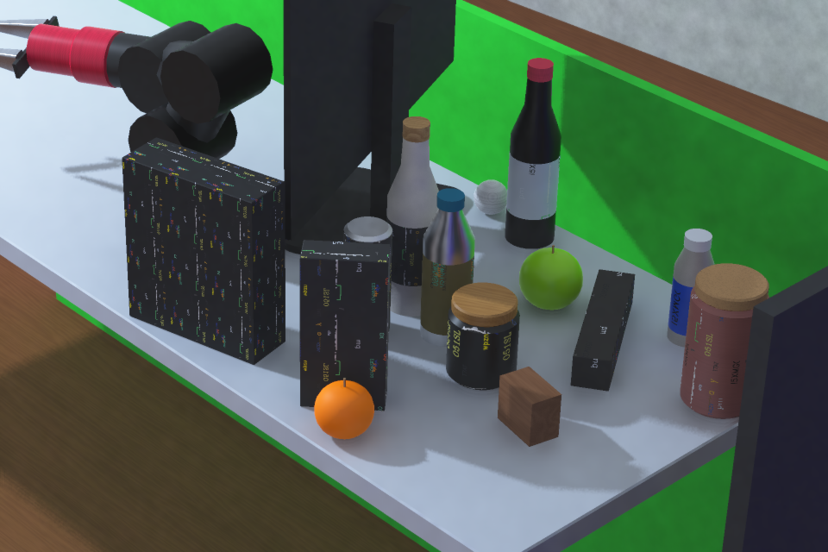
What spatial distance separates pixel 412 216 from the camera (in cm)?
233.9

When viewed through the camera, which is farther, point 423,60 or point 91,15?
point 91,15

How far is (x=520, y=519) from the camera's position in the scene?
2088mm

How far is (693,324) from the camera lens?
2.210m

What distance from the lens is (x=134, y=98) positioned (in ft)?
8.303

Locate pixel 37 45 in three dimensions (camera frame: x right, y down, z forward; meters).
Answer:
(-0.457, -0.280, 2.571)

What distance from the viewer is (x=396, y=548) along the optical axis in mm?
3326

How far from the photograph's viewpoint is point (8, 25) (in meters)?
2.634

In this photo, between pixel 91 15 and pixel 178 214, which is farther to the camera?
pixel 91 15

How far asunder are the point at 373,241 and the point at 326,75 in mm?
193

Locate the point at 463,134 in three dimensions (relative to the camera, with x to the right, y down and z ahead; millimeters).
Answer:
(68, -195, 2918)

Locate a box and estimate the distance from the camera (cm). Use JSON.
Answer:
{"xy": [344, 317], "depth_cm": 218.5}

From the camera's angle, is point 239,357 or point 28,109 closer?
point 239,357

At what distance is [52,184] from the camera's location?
8.696 ft

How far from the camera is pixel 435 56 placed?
8.743 ft

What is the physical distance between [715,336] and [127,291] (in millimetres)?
687

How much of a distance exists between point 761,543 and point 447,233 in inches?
25.11

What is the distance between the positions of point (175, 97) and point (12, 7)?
80.7 cm

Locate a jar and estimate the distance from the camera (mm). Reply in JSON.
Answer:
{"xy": [482, 335], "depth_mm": 2238}
